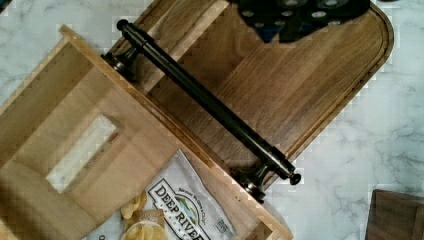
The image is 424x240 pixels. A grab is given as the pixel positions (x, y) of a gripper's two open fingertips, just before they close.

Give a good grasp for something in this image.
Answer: [[68, 148], [96, 174]]

